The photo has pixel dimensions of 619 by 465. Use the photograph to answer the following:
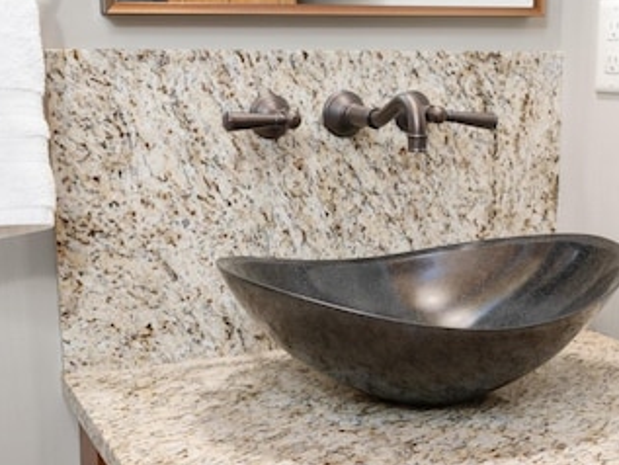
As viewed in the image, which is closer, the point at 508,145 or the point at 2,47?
the point at 2,47

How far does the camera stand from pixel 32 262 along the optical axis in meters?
1.30

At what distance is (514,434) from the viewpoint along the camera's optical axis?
1.06 meters

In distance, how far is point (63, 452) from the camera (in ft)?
4.40

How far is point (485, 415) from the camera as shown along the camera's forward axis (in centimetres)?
112

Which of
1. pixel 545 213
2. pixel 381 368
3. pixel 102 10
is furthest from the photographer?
pixel 545 213

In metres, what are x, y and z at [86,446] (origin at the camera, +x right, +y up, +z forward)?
(-0.28, -0.27, 1.28)

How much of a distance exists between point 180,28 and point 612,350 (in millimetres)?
719

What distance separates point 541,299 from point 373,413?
301 mm

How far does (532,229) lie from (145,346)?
603 mm

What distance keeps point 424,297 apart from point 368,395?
0.68 ft

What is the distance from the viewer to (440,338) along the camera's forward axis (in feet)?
3.26

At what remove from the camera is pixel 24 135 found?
115 centimetres

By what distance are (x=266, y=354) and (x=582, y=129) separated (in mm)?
564

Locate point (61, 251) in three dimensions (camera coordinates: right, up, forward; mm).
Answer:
(-307, -24, 1279)

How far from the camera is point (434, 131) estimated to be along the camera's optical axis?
145cm

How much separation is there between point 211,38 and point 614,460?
723 millimetres

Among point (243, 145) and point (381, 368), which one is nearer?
point (381, 368)

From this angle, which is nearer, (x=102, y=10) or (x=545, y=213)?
(x=102, y=10)

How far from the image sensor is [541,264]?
1.32 metres

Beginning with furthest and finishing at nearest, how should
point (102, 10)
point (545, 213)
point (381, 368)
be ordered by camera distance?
1. point (545, 213)
2. point (102, 10)
3. point (381, 368)

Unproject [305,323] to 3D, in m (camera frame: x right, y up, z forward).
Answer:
(0.00, -0.09, 1.03)

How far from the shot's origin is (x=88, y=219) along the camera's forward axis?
1.29 metres
